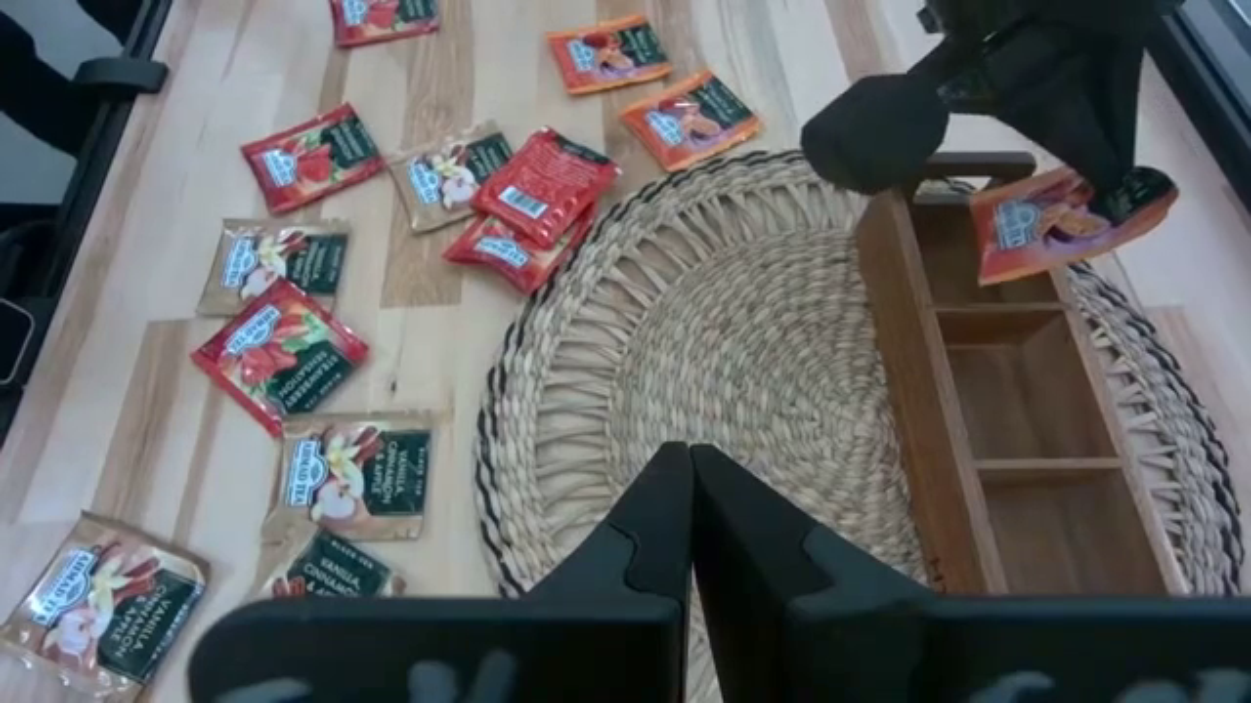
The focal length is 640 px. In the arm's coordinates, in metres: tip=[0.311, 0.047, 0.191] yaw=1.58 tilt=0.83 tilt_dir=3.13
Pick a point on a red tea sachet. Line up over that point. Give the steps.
Red tea sachet: pixel (315, 159)
Going straight down, the gripper lands at: (644, 597)
Gap right in the picture ≈ -0.207 m
Gap up in the picture ≈ 0.261 m
Picture right, in the arm's axes = (cos(yaw), sin(yaw)) = (cos(1.58), sin(1.58)) = (-0.009, 1.000)
Picture up, in the arm's axes = (-sin(yaw), cos(yaw)) = (-1.000, -0.009)
Move = gap right * picture right + gap up * picture up = -0.207 * (-0.009, 1.000) + 0.261 * (-1.000, -0.009) = (-0.259, -0.209) m
Target = tip + move = (0.311, 0.047) + (-0.259, -0.209) = (0.052, -0.162) m
Distance to move = sqrt((-0.259)^2 + (-0.209)^2) = 0.333 m
Lined up before moving (within 0.02 m)? 0.333 >= 0.02, so no
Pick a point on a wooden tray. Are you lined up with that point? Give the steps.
Wooden tray: pixel (1036, 518)
Going straight down, the gripper lands at: (644, 597)
Gap right in the picture ≈ 0.187 m
Gap up in the picture ≈ 0.033 m
Picture right, in the arm's axes = (cos(yaw), sin(yaw)) = (cos(1.58), sin(1.58)) = (-0.009, 1.000)
Picture up, in the arm's axes = (-sin(yaw), cos(yaw)) = (-1.000, -0.009)
Move = gap right * picture right + gap up * picture up = 0.187 * (-0.009, 1.000) + 0.033 * (-1.000, -0.009) = (-0.035, 0.187) m
Target = tip + move = (0.311, 0.047) + (-0.035, 0.187) = (0.276, 0.234) m
Distance to move = sqrt((-0.035)^2 + 0.187^2) = 0.190 m
Lined up (within 0.02 m)? 0.190 >= 0.02, so no
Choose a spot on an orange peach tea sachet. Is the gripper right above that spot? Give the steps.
Orange peach tea sachet: pixel (692, 120)
Going straight down, the gripper lands at: (644, 597)
Gap right in the picture ≈ 0.036 m
Gap up in the picture ≈ 0.300 m
Picture right, in the arm's axes = (cos(yaw), sin(yaw)) = (cos(1.58), sin(1.58)) = (-0.009, 1.000)
Picture up, in the arm's axes = (-sin(yaw), cos(yaw)) = (-1.000, -0.009)
Move = gap right * picture right + gap up * picture up = 0.036 * (-0.009, 1.000) + 0.300 * (-1.000, -0.009) = (-0.300, 0.033) m
Target = tip + move = (0.311, 0.047) + (-0.300, 0.033) = (0.011, 0.080) m
Distance to move = sqrt((-0.300)^2 + 0.033^2) = 0.302 m
Lined up (within 0.02 m)? 0.302 >= 0.02, so no
